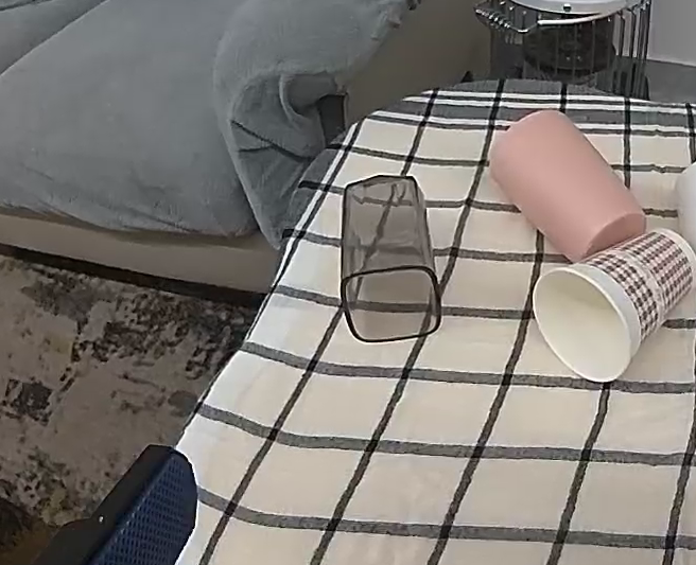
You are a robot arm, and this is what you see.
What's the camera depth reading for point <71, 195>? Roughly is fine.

35 inches

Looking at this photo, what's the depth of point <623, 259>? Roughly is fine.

14 inches

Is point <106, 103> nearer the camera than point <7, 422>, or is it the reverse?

point <106, 103>

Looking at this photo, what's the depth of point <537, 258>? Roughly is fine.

18 inches

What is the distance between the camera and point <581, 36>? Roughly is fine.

30 inches

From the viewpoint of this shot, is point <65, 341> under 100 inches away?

yes

